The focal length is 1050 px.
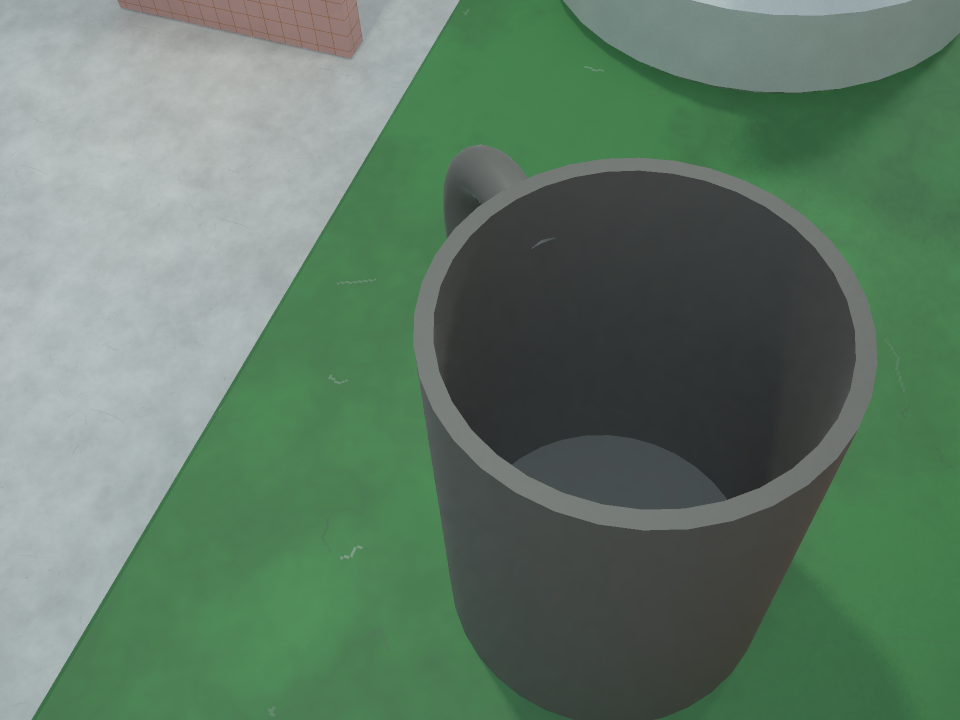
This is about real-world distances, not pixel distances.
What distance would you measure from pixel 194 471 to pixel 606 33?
18.0 cm

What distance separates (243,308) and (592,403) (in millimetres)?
1193

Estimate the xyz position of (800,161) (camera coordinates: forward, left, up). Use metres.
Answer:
(0.298, -0.091, 0.056)

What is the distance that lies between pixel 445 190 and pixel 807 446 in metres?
0.087

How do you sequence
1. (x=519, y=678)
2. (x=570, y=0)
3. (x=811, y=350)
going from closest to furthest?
(x=811, y=350), (x=519, y=678), (x=570, y=0)

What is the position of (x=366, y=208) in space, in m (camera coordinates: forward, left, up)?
(0.295, 0.032, 0.042)

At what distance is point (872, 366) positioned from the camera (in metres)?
0.151

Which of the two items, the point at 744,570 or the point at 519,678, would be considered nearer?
the point at 744,570

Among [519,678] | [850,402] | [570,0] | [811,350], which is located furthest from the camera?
[570,0]

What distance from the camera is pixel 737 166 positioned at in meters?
0.298

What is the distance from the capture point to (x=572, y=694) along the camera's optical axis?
20.0 cm

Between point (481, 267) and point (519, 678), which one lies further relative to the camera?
point (519, 678)

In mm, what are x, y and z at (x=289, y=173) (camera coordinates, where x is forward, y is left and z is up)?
(1513, 274, 268)

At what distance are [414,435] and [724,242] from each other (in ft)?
0.326

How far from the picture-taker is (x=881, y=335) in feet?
0.865

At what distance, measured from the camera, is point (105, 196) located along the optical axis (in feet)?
4.927

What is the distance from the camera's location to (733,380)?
0.206 meters

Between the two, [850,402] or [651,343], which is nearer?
[850,402]

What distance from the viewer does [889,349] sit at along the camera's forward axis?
0.857 ft

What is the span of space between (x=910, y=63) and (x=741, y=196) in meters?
0.175

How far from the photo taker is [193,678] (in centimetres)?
22.1

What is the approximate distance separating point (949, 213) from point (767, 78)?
0.064 meters

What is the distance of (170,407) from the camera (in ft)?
4.245
